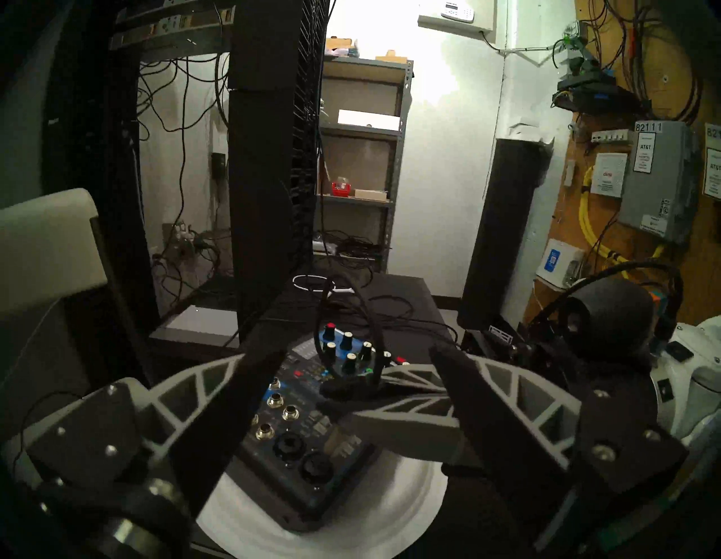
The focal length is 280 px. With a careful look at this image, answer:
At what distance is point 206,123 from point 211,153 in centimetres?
18.6

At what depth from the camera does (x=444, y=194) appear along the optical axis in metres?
1.787

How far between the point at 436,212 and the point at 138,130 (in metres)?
1.657

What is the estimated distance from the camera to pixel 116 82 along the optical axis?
2.074ft

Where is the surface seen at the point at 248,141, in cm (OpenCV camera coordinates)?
(-22.7, -28.1, 53.6)

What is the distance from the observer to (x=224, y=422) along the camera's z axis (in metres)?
0.078

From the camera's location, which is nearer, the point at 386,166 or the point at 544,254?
the point at 544,254

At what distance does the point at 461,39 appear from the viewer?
145.1 centimetres

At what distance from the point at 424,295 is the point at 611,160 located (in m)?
0.975

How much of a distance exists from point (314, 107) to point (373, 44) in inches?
48.85

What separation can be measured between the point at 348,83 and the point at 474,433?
1898mm

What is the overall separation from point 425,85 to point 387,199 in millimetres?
744

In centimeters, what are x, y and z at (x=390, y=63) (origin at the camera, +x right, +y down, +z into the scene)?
(15.9, -108.0, 126.1)

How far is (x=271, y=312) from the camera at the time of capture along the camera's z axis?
1.543ft

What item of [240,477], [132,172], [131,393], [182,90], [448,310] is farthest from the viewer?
[448,310]

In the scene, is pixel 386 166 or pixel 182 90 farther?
pixel 386 166

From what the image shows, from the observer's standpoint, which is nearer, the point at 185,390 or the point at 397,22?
the point at 185,390

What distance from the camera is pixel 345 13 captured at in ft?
4.647

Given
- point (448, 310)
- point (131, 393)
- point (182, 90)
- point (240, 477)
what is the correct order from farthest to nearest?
point (448, 310)
point (182, 90)
point (240, 477)
point (131, 393)

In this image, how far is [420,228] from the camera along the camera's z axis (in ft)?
6.130

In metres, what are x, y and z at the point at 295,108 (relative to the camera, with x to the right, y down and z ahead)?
(-0.131, -0.353, 0.540)

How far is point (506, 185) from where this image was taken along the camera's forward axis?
5.015ft

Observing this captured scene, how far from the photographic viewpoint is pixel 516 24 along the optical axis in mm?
1293
